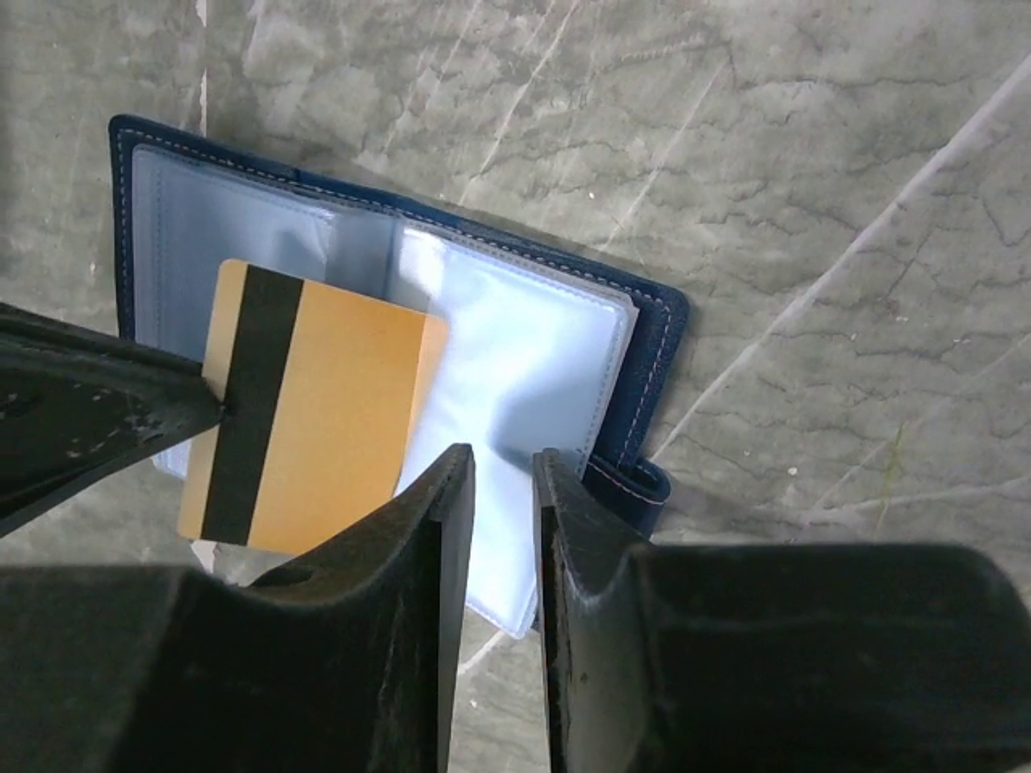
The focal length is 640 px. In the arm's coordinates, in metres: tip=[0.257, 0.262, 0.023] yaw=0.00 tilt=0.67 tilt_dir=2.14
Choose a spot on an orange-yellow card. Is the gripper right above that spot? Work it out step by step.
Orange-yellow card: at (319, 369)
Going straight down, the gripper lands at: (525, 443)
Gap right in the picture ~ -0.049 m
Gap up in the picture ~ 0.016 m
Picture right, in the arm's axes = (cos(yaw), sin(yaw)) = (cos(0.00), sin(0.00)) = (1.000, 0.000)
Picture up, in the arm's axes = (-sin(yaw), cos(yaw)) = (0.000, 1.000)
Move = gap right * picture right + gap up * picture up = -0.049 * (1.000, 0.000) + 0.016 * (0.000, 1.000) = (-0.049, 0.016) m
New position = tip + move = (0.257, 0.262) + (-0.049, 0.016) = (0.208, 0.278) m
Length of the move = sqrt((-0.049)**2 + 0.016**2) = 0.052 m
Lined up (within 0.02 m)? 0.052 >= 0.02, so no
